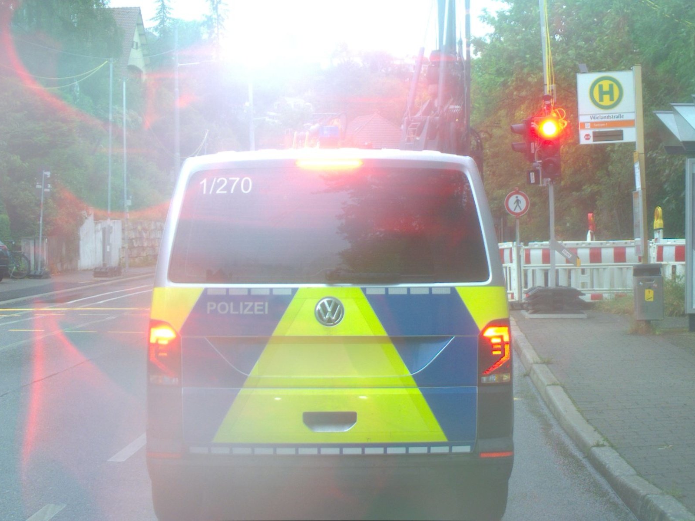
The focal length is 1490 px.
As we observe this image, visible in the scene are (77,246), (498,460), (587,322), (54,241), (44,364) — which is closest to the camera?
(498,460)

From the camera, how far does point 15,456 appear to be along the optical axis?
400 inches

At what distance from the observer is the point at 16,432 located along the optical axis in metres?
11.5

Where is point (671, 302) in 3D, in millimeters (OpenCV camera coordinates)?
(4077, 527, 18784)

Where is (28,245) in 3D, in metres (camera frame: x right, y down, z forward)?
(-9.20, -0.41, 42.77)

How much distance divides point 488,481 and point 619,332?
1291cm

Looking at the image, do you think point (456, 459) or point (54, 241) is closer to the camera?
point (456, 459)

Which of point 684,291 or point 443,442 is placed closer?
point 443,442

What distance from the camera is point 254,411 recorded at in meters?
6.99

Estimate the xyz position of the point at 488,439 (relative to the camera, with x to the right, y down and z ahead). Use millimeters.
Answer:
(664, 836, 7021)

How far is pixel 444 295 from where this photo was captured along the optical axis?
276 inches

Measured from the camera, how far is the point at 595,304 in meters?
24.2

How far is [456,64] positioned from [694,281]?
114 ft

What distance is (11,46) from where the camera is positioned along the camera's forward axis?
4851 centimetres

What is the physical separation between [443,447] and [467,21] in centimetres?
5214

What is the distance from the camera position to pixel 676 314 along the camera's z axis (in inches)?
877

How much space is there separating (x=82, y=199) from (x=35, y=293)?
1188 centimetres

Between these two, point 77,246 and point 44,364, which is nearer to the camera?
point 44,364

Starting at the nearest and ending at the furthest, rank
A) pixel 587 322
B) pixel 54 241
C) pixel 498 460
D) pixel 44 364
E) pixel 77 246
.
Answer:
pixel 498 460
pixel 44 364
pixel 587 322
pixel 54 241
pixel 77 246

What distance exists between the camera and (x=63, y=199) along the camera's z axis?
43.2 metres

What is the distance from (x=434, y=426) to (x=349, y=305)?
0.69 metres

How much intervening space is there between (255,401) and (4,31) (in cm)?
4379

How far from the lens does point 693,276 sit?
912 inches
